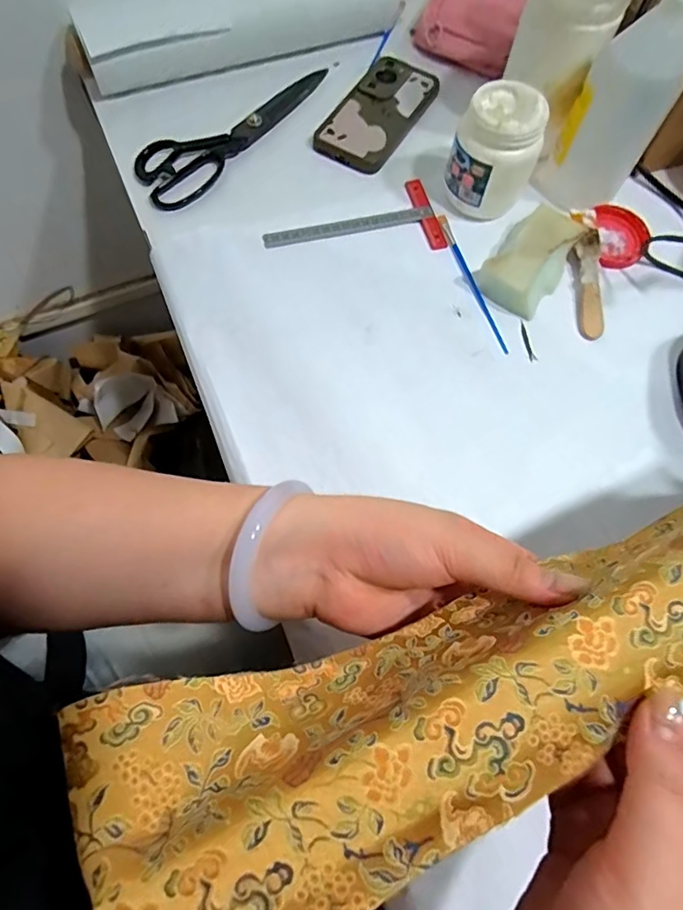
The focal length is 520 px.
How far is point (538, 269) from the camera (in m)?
0.466
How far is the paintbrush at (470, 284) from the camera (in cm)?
49.1
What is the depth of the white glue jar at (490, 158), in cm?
48.4
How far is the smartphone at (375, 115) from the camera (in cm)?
56.7
